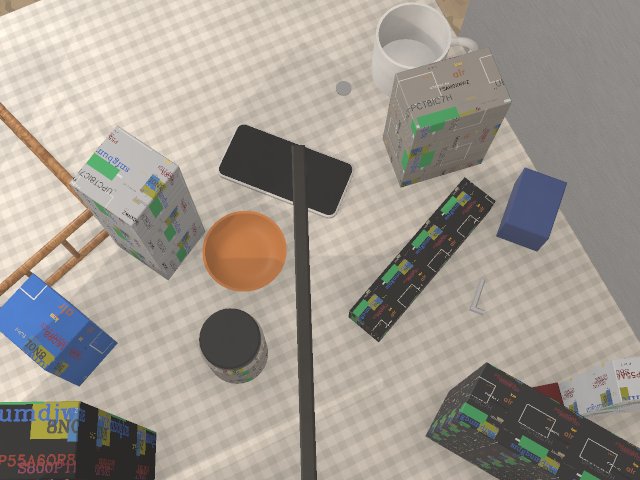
Find the depth of the mug at (411, 42). I need it in cm.
103.8 cm

Is the box at (140, 201) nearer than 43 cm to the camera or not? Return a boolean.
false

How much distance separates the camera from the block at (531, 209)? I need it in cm.
92.4 cm

Tell me the distance from the camera to point (231, 388). I need it in cm.
91.9 cm

